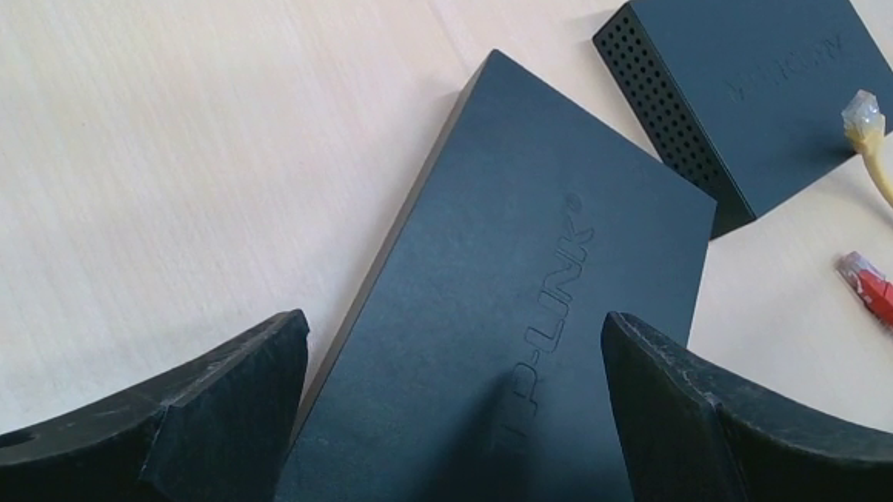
Prompt: Suppose the black TP-LINK switch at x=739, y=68 was the goal and the gripper had been traveling to the left as the camera sees it. Has it overshot or stopped short?
Response: overshot

Prompt: Rotating the image by a full turn, which half holds the black TP-LINK switch, left or right?
Response: right

